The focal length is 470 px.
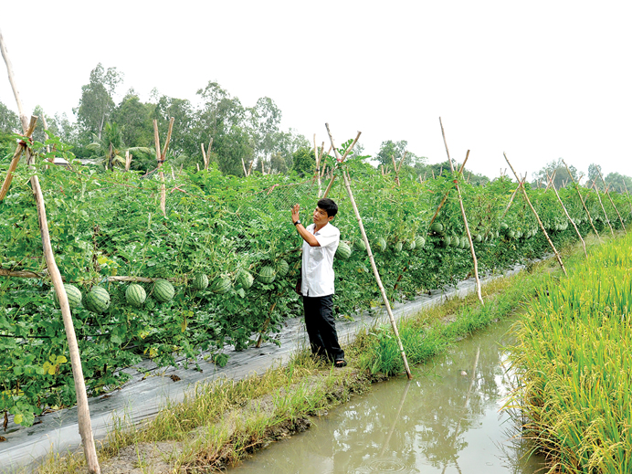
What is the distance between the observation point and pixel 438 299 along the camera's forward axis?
7.91 metres

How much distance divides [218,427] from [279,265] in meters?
1.68

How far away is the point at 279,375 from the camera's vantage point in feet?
14.1

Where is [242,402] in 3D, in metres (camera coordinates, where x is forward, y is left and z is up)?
(3.89, 0.60, -1.37)

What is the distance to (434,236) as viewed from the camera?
7739 millimetres

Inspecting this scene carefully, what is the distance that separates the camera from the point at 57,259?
9.83ft

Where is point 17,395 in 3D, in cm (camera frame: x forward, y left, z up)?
(318, 196, -105)

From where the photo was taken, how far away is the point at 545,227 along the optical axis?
12.2 metres

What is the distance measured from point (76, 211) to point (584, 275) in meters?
6.48

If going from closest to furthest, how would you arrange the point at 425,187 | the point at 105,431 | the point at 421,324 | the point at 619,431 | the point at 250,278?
the point at 619,431, the point at 105,431, the point at 250,278, the point at 421,324, the point at 425,187

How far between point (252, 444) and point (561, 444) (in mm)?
2119

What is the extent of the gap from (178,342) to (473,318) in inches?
168

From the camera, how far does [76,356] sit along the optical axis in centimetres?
272

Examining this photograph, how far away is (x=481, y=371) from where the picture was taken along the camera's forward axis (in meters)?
5.18

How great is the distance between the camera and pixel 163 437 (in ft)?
10.9

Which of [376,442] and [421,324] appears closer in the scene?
[376,442]

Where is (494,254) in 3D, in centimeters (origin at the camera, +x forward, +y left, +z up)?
(1011, -394, -38)

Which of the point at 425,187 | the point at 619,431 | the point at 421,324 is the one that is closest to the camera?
the point at 619,431

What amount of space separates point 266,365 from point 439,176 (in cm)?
420

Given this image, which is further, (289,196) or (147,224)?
(289,196)

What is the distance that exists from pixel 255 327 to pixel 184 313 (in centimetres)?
117

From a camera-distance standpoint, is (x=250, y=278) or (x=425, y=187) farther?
(x=425, y=187)

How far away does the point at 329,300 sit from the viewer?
462 cm
